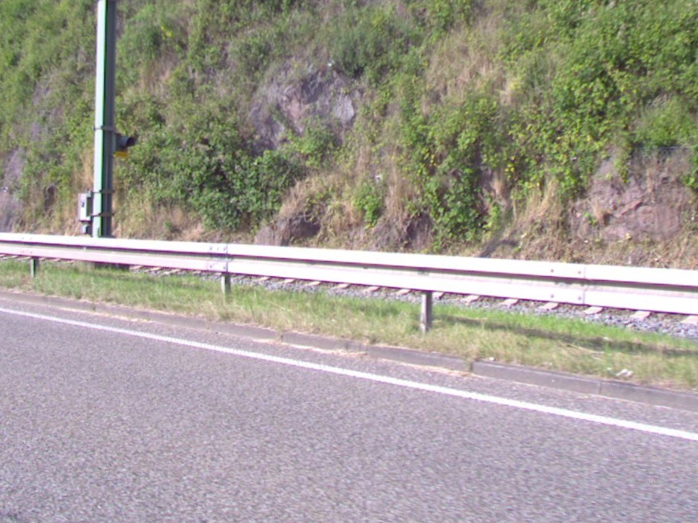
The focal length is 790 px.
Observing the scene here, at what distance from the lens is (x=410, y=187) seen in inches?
725

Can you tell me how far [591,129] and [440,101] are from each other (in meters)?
4.04

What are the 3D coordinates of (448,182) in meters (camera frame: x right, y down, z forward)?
(2.23, -1.75, 17.92)

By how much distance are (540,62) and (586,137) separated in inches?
84.9

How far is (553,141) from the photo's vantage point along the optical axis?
1622cm

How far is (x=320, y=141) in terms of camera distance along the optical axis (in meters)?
20.4

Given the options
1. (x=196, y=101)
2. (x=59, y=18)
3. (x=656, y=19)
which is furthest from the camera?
(x=59, y=18)

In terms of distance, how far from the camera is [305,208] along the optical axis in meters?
19.9

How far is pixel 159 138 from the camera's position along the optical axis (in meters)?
22.8

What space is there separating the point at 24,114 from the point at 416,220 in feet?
57.3

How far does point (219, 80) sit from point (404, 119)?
691cm

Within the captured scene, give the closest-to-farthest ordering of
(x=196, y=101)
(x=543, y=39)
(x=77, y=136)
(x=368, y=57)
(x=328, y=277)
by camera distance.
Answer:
(x=328, y=277) < (x=543, y=39) < (x=368, y=57) < (x=196, y=101) < (x=77, y=136)

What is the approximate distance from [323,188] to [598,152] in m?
7.08

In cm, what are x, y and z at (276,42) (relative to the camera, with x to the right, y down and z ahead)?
(-209, -614, 2221)

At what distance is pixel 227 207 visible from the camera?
2116cm

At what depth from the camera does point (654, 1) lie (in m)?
15.8

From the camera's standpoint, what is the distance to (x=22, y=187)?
87.1ft

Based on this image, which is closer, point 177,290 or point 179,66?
point 177,290

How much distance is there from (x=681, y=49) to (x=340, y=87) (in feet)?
28.7

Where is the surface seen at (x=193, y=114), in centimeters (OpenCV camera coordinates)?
(-448, -408, 2214)

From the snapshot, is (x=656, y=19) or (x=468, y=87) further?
(x=468, y=87)

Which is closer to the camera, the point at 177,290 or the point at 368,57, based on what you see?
the point at 177,290

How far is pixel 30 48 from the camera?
28.6 meters
